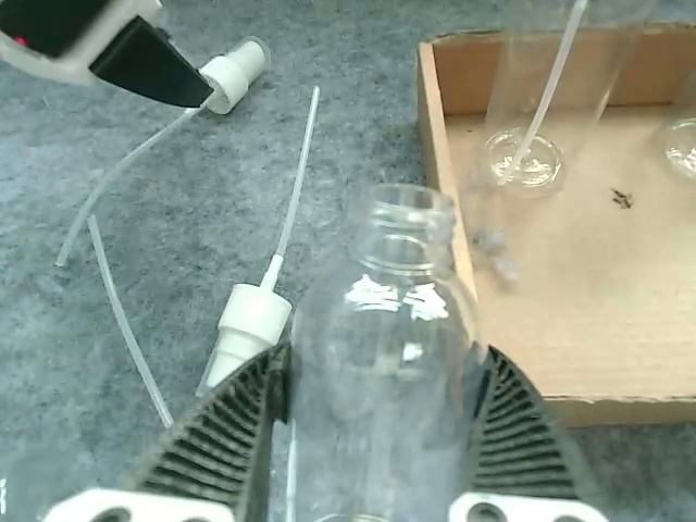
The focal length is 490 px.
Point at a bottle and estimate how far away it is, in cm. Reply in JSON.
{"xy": [389, 352], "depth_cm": 9.9}
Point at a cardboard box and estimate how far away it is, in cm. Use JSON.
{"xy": [595, 321], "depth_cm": 18.4}
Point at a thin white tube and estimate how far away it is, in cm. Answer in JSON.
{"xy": [122, 320], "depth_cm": 19.3}
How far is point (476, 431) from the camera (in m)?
0.10
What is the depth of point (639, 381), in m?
0.17
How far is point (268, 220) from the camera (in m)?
0.22
